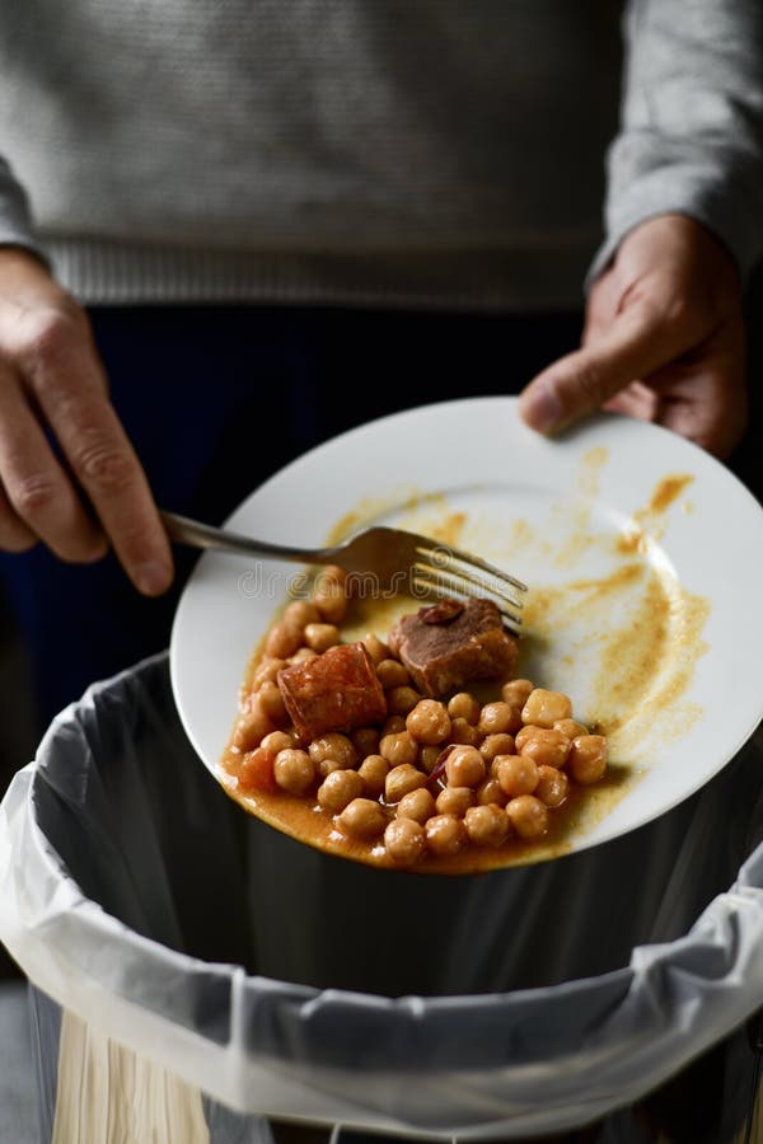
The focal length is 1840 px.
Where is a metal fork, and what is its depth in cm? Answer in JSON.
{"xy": [379, 563], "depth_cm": 72.6}
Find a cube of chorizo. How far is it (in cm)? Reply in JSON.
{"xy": [332, 692], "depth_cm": 66.3}
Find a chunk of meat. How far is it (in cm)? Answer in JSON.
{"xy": [453, 646], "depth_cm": 67.4}
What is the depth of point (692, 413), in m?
0.782
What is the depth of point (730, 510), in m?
0.701
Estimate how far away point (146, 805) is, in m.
0.707
